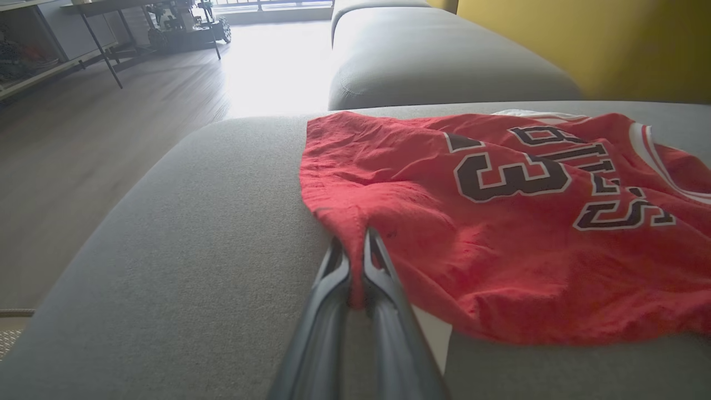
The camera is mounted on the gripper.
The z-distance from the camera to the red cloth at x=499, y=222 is 203 mm.
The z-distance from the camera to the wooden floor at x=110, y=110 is 1411 mm.
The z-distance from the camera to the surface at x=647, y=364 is 143 mm.
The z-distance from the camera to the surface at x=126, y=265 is 215 mm.
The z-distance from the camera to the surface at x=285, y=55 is 2028 mm.
